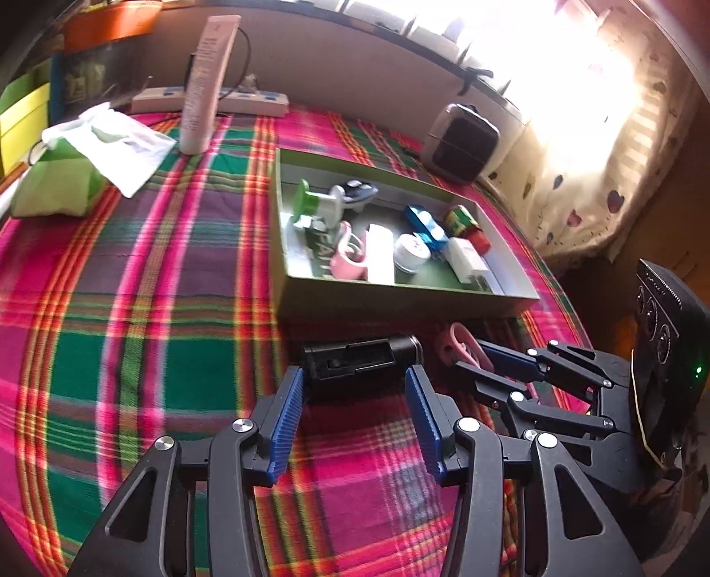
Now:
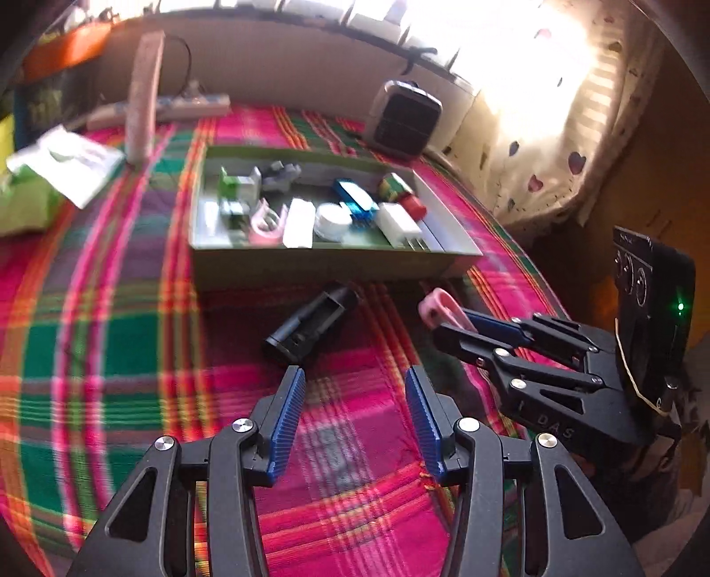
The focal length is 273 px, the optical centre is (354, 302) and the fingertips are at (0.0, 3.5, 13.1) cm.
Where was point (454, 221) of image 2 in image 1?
[513, 260]
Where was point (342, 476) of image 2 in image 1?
[420, 512]
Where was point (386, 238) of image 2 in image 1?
[456, 275]
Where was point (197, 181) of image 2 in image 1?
[276, 191]
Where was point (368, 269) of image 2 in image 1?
[446, 309]
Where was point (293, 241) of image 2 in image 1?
[375, 271]
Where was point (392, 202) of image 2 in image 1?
[460, 236]
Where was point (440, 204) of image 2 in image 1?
[501, 241]
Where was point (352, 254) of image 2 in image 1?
[435, 294]
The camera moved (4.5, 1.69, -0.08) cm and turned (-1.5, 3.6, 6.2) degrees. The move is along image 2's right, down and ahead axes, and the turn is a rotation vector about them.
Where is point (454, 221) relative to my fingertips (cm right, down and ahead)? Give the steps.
In image 1: (513, 260)
Lens distortion: too large to triangulate
Depth ≈ 26.3 cm
Right of the camera ≈ 10.4 cm
Down from the camera ≈ -8.4 cm
From the fingertips = (right, down, depth) − fingertips = (10.4, -8.4, 26.3) − (0.0, 3.5, 13.1) = (10.4, -11.9, 13.2) cm
Between the fingers? no
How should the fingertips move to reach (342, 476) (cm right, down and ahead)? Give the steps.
In image 1: (420, 512)
Lens distortion: too large to triangulate
Depth ≈ 11.6 cm
Right of the camera ≈ -0.6 cm
Down from the camera ≈ 8.6 cm
From the fingertips = (right, down, depth) − fingertips = (-0.6, 8.6, 11.6) − (0.0, 3.5, 13.1) = (-0.6, 5.1, -1.5) cm
Between the fingers? no
